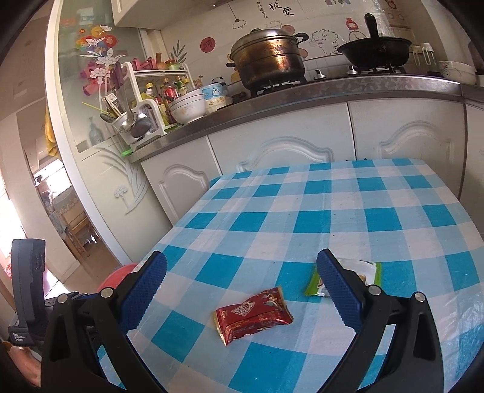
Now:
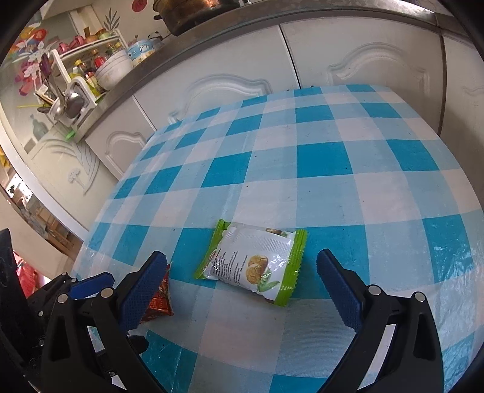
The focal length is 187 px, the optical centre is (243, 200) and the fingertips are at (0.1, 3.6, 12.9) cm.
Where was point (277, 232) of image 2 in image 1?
[368, 262]
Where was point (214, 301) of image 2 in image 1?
[320, 312]
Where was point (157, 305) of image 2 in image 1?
[276, 316]
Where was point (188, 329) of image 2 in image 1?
[297, 336]
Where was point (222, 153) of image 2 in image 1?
[305, 208]
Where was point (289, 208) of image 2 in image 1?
[366, 250]
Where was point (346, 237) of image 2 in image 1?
[401, 267]
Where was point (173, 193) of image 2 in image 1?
[265, 234]
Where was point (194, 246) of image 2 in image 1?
[298, 275]
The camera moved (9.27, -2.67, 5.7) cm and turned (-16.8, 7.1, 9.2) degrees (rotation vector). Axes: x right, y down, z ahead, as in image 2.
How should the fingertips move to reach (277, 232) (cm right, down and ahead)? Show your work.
In image 1: (368, 262)
Lens distortion: too large to triangulate
Estimated depth ≈ 12.6 cm
Right of the camera ≈ 2.4 cm
Down from the camera ≈ 2.3 cm
Offset = (right, down, depth) - fingertips = (2.4, 2.3, 12.6) - (0.1, 3.6, 12.9) = (2.3, -1.3, -0.3) cm
Between the fingers? maybe
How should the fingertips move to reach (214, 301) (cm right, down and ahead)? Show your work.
In image 1: (320, 312)
Lens distortion: too large to triangulate
Estimated depth ≈ 12.7 cm
Right of the camera ≈ -2.2 cm
Down from the camera ≈ 7.8 cm
Offset = (right, down, depth) - fingertips = (-2.2, 7.8, 12.7) - (0.1, 3.6, 12.9) = (-2.3, 4.2, -0.2) cm
Between the fingers? no
